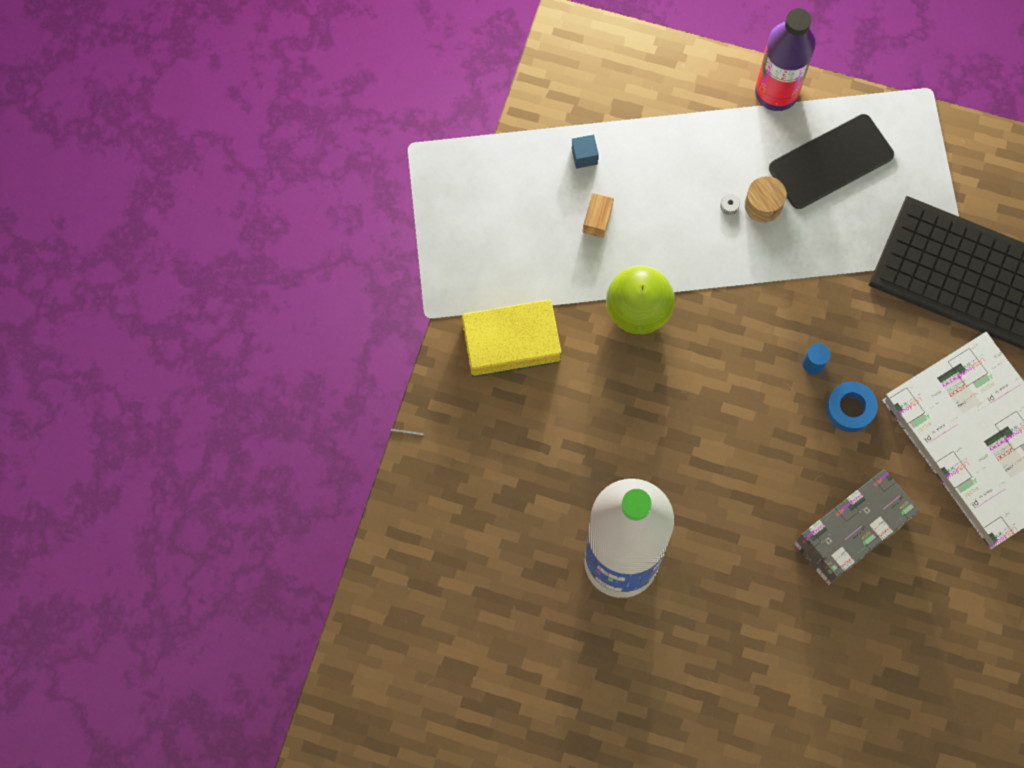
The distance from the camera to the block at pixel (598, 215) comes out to 2.02 meters.
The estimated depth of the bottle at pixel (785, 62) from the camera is 1.97 meters.
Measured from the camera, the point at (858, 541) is 1.85 meters away.
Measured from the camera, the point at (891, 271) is 2.00 meters away.
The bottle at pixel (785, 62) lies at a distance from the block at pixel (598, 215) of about 0.29 meters.
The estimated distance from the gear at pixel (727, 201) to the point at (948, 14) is 1.23 meters.
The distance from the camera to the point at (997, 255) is 2.01 meters.
